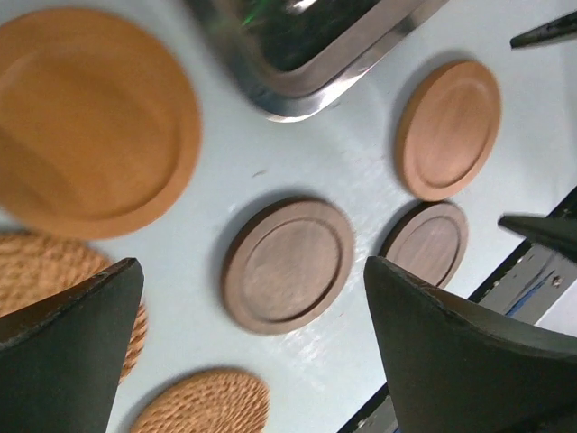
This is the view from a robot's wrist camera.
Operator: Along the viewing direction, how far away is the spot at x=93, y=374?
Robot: 10.1cm
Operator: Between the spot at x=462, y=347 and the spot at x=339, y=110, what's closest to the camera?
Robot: the spot at x=462, y=347
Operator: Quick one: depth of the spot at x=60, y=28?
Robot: 13.1cm
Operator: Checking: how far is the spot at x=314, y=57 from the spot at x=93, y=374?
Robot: 16.5cm
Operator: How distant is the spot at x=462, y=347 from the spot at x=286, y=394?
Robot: 22.6cm
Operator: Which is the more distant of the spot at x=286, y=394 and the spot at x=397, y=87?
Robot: the spot at x=286, y=394
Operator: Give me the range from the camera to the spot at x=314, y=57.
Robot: 19.2cm
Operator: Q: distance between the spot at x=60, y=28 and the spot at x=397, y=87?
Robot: 17.3cm
